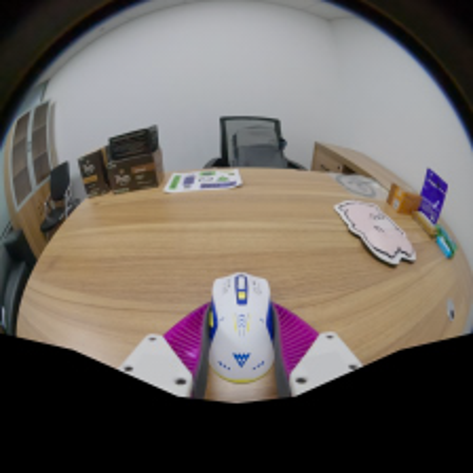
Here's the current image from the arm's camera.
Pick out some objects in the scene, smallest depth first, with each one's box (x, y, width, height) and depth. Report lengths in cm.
pink cartoon mouse pad: [334, 201, 82, 63], 33.3 cm
dark brown box: [78, 148, 32, 50], 38.8 cm
dark brown box: [108, 148, 57, 46], 41.9 cm
white sticker sheet: [165, 169, 78, 23], 49.4 cm
black mesh office chair: [205, 116, 101, 55], 103.1 cm
wooden cabinet: [310, 144, 45, 29], 110.7 cm

